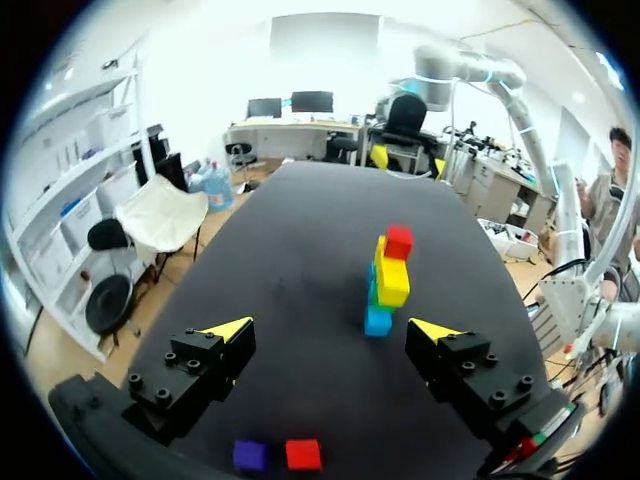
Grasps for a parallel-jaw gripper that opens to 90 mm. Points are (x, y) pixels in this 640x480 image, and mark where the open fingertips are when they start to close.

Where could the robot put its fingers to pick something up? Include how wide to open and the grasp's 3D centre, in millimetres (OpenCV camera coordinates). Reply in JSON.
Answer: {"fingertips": [[370, 258], [414, 266]], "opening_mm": 58, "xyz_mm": [78, 22, 254]}

